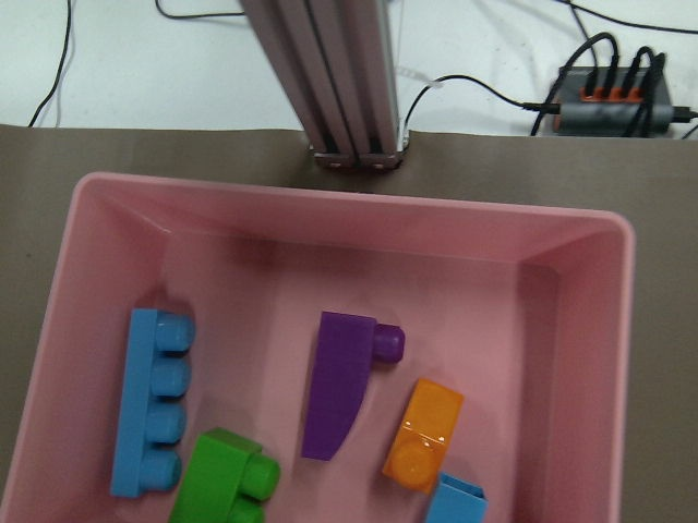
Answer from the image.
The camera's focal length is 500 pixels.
Can you tell whether the long blue block at 156,373 is broader than 5.4cm? Answer: Nope.
What is the true length of the long blue block at 156,373, not its size in pixels? Round it. Answer: 12cm.
Distance between the green two-stud block at 229,476 and the long blue block at 156,373 please
Round it. Answer: 9cm.
